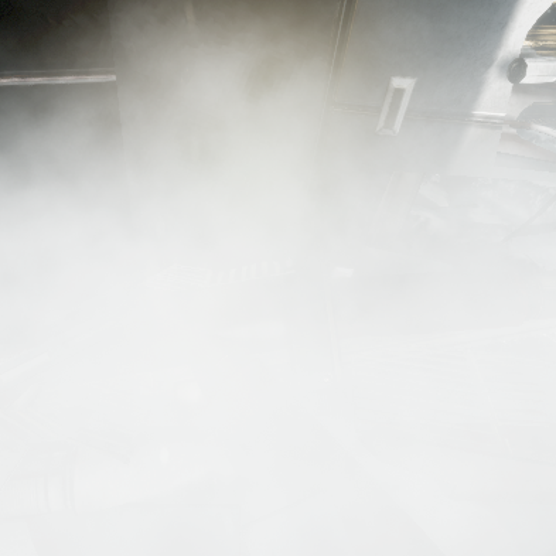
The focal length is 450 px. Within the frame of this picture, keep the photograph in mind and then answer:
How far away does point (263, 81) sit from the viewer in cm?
224

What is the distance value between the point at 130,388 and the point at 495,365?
191 cm

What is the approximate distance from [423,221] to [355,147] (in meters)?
1.24

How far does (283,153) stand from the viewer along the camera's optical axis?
8.35 ft

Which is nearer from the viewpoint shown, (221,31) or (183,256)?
(221,31)

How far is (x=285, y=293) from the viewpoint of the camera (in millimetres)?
2455

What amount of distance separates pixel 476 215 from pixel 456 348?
48.5 inches

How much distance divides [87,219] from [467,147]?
6.12 feet

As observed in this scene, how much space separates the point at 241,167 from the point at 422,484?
1836 mm

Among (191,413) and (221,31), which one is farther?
(191,413)

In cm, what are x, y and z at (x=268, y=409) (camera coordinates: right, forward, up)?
(-6, 212, -61)

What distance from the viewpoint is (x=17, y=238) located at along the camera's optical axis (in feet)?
7.03

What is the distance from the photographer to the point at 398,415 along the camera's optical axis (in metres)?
2.23

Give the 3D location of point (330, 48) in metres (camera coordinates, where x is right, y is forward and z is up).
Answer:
(0.22, 2.07, 1.03)

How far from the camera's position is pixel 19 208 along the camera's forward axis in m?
2.04

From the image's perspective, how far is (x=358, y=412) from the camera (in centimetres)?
241

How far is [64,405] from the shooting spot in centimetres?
206

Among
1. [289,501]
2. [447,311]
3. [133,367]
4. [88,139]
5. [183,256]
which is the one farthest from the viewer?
[183,256]

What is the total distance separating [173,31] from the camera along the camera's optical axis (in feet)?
6.47

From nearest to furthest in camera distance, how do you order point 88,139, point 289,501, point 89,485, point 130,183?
point 89,485 < point 88,139 < point 289,501 < point 130,183

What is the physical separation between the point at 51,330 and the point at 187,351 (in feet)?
2.21

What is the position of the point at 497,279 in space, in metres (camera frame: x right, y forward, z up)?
(1.23, 2.76, -0.01)

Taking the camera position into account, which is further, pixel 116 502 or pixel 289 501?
pixel 289 501
